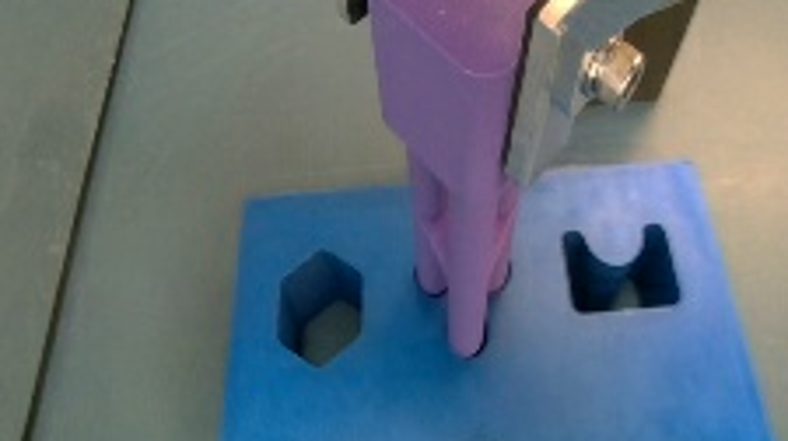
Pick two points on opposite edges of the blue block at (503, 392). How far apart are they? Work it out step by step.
Physical size ≈ 22.5 cm
Edge pixels: (229, 392), (754, 392)
Apparent size = 754 - 229 = 525 px
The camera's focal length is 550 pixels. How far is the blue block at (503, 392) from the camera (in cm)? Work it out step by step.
Distance from the camera = focal length * physical size / apparent size = 550 * 22.5 / 525 = 23.6 cm
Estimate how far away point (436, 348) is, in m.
0.244
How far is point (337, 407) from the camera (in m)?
0.235
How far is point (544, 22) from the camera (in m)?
0.127
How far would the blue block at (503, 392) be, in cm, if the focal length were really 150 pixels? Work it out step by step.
Distance from the camera = focal length * physical size / apparent size = 150 * 22.5 / 525 = 6.4 cm
